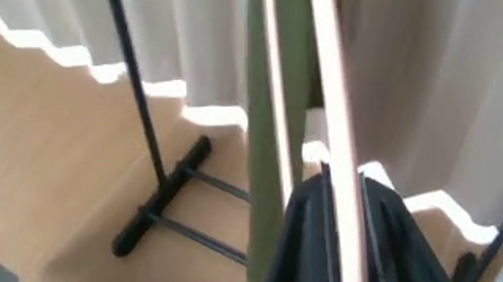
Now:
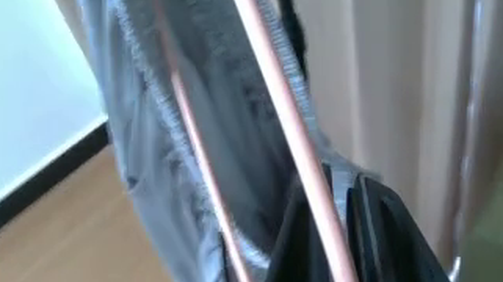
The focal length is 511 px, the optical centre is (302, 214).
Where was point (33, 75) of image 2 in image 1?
out of view
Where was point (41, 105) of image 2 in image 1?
out of view
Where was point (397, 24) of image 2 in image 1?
out of view
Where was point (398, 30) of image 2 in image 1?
out of view
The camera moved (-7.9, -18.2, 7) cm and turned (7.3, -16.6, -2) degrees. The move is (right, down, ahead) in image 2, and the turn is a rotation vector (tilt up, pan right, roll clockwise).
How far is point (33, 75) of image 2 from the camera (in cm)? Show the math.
Match in image 1: out of view, so can't triangulate
Estimated depth: about 176.5 cm
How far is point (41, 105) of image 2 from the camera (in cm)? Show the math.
Match in image 1: out of view, so can't triangulate
Estimated depth: about 182.8 cm
